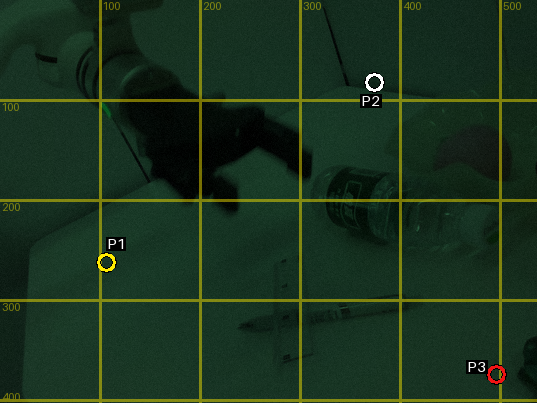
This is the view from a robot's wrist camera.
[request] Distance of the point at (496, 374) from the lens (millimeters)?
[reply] The image puts the point at (496, 374) at a depth of 307 mm.
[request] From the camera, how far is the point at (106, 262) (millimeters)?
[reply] Looking through the camera, the point at (106, 262) is about 646 mm away.
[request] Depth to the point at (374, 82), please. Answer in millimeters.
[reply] Looking through the camera, the point at (374, 82) is about 858 mm away.
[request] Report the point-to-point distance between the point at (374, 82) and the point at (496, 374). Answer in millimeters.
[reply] The vector from the point at (374, 82) to the point at (496, 374) has a length of 630 mm.
